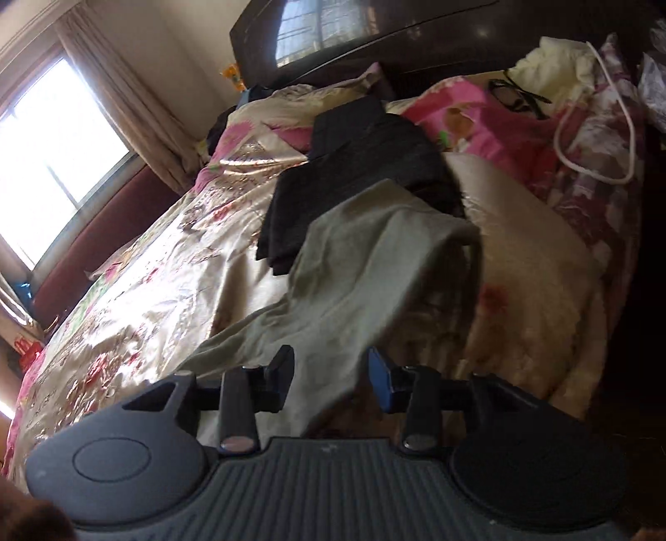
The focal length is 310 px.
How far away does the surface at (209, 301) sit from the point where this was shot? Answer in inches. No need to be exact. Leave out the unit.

16

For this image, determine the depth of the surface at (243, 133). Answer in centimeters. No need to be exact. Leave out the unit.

85

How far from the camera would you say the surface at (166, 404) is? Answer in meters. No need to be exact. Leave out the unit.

0.07

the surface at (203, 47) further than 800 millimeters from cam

Yes.

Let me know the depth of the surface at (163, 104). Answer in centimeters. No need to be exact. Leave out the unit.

185

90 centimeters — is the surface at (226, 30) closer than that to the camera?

No.

